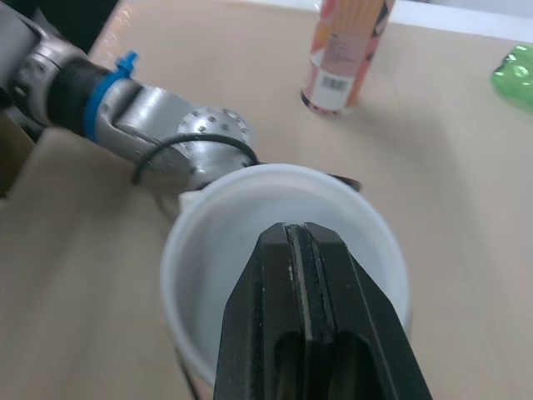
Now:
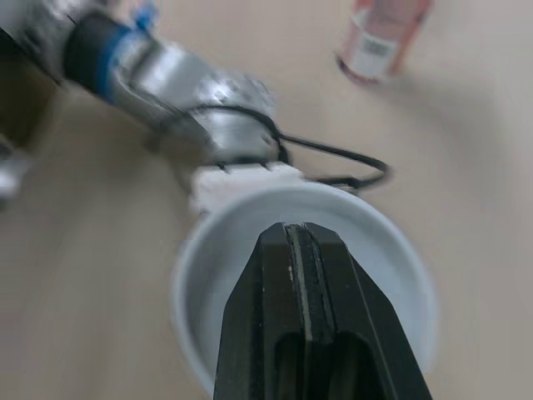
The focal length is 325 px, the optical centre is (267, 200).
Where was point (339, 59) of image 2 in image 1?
[303, 96]
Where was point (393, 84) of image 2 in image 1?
[353, 114]
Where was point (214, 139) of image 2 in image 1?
[198, 169]
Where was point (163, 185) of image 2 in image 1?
[150, 217]
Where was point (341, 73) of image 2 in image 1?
[305, 108]
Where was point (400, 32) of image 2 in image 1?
[353, 69]
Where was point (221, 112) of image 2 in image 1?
[201, 141]
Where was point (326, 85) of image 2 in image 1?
[293, 118]
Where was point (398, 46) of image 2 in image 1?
[353, 81]
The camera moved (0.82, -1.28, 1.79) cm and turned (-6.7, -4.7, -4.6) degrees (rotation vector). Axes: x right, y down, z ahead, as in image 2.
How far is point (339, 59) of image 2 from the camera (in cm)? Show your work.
Same point in image 1: (303, 96)
Lens distortion: small
Corrected for the turn = (303, 96) rotated by (6.7, 4.7, 4.6) degrees = (343, 55)
Disparity in x = 343 − 339 = 4 px, too small to triangulate
Estimated depth ≈ 35.5 cm
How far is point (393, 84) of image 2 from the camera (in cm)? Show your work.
Same point in image 1: (353, 114)
Lens distortion: small
Corrected for the turn = (353, 114) rotated by (6.7, 4.7, 4.6) degrees = (395, 78)
Disparity in y = 78 − 84 = -6 px, too small to triangulate
Estimated depth ≈ 34.3 cm
